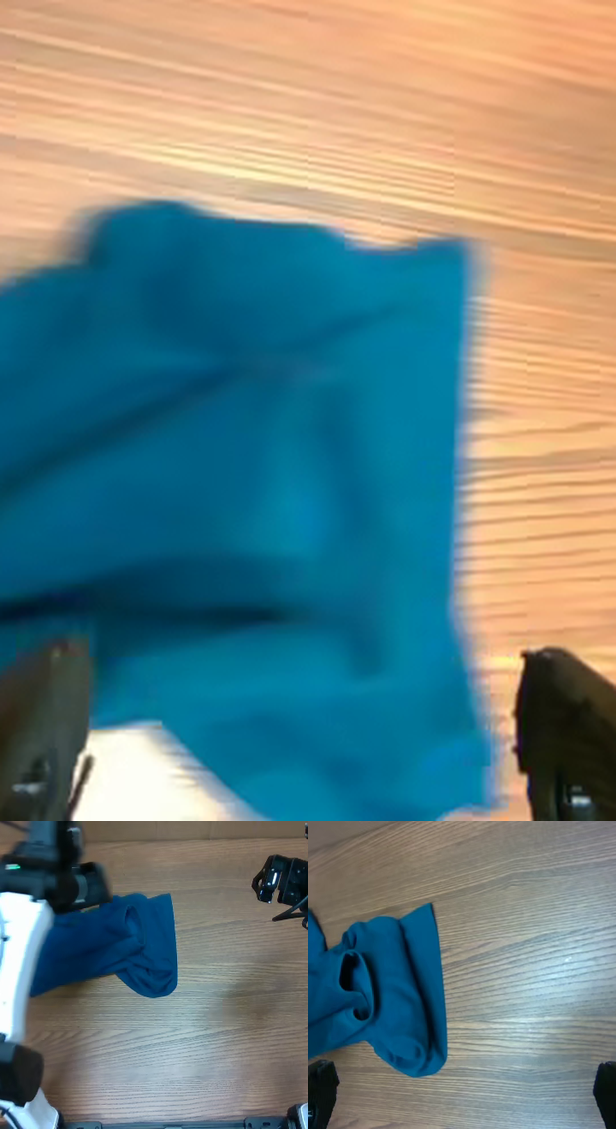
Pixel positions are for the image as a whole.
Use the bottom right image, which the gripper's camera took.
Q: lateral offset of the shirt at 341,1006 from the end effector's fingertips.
Something like 21.7 centimetres left.
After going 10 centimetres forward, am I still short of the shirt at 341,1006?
yes
